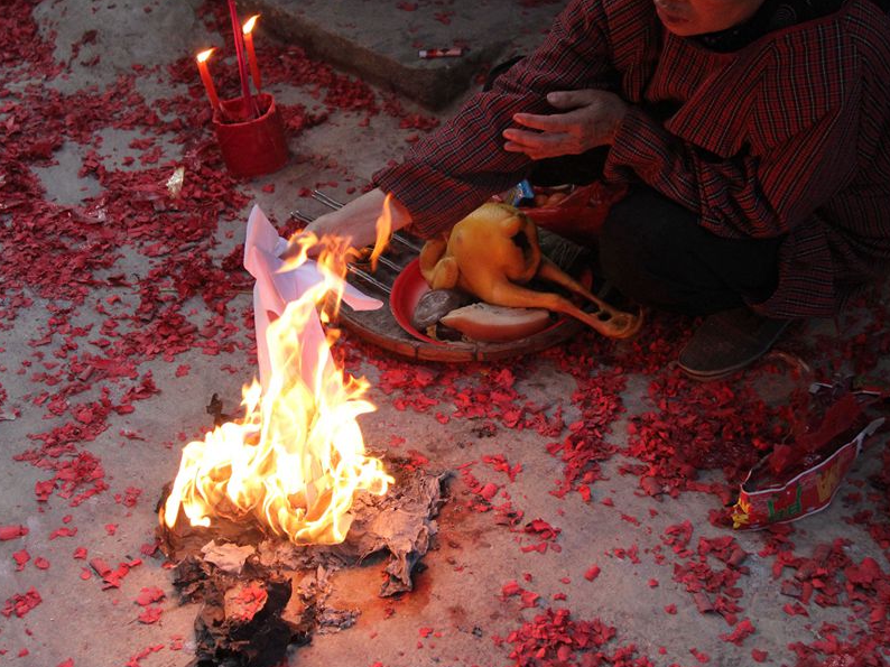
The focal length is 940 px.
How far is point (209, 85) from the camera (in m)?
3.718
